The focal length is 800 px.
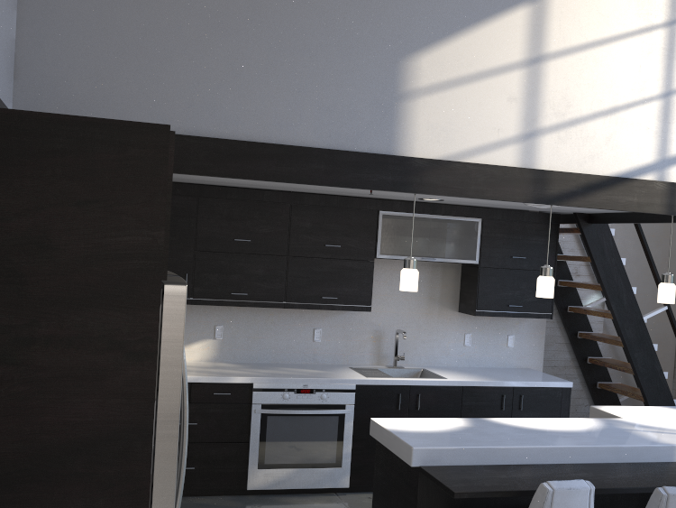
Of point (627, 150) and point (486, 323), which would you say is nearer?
point (627, 150)

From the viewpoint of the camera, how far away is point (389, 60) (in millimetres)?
4300

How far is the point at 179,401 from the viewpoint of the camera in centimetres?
215

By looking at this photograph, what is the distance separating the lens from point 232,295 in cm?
610

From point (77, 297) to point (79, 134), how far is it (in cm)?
42

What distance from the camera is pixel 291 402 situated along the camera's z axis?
5.88m

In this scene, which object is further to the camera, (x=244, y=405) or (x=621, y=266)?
(x=621, y=266)

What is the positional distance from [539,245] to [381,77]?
3.07 metres

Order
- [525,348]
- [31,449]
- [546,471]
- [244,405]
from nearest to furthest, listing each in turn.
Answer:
[31,449] < [546,471] < [244,405] < [525,348]

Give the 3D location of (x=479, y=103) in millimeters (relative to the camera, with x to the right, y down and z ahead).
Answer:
(786, -833, 4457)

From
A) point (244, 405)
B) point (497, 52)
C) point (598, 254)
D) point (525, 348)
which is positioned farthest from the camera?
point (525, 348)

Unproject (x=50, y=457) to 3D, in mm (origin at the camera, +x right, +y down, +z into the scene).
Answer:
(-741, 526, 2043)

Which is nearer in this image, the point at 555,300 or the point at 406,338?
the point at 406,338

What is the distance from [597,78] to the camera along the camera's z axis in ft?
15.3

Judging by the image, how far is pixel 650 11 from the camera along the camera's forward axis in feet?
15.6

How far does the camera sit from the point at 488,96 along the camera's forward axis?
14.7 ft

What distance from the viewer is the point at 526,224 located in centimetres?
679

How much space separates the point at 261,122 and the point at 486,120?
1268 mm

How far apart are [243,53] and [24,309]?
239 cm

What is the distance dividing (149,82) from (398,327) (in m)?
3.56

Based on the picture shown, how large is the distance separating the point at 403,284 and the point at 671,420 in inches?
75.1

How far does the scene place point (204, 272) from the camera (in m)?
6.04

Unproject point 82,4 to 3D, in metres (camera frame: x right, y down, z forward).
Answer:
(-1.23, -1.19, 3.85)
